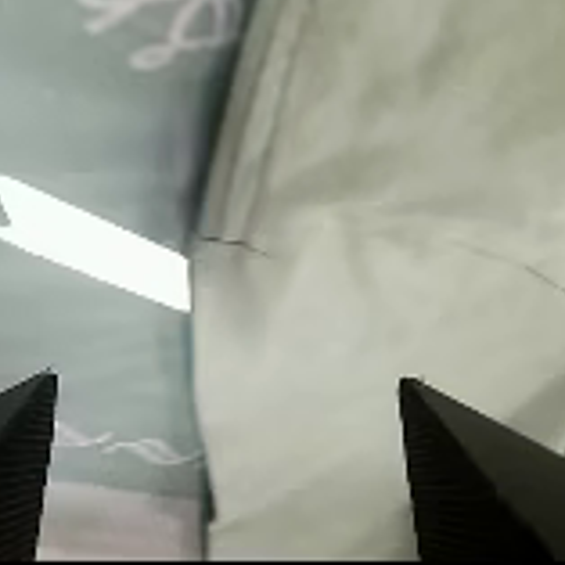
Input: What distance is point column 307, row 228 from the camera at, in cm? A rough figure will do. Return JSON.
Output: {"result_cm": 22}
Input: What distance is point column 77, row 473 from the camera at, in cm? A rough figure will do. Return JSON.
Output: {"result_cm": 26}
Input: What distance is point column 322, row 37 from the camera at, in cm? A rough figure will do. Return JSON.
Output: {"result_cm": 18}
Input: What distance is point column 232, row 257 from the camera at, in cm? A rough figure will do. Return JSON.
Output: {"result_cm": 22}
